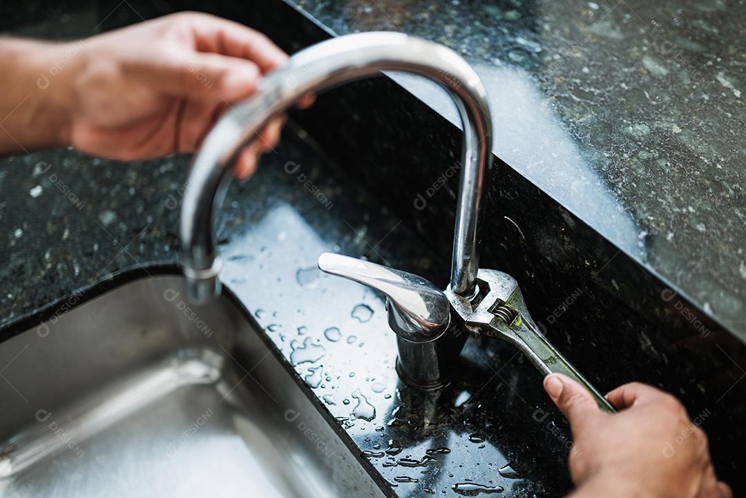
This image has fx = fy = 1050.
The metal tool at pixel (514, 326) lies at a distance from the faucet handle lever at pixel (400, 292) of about 3.4 in.
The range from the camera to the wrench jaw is 29.3 in.
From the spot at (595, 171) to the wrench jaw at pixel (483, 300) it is 4.7 in.
